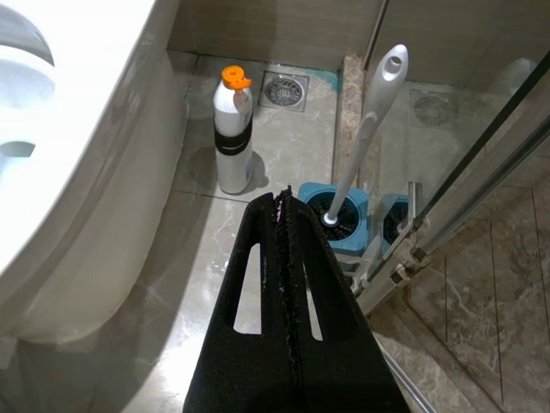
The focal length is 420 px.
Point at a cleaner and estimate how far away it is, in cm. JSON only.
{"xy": [233, 139], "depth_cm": 65.0}
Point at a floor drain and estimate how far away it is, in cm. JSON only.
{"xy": [285, 91], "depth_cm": 90.5}
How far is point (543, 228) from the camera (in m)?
0.746
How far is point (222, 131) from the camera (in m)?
0.640
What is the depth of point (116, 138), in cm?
42.1
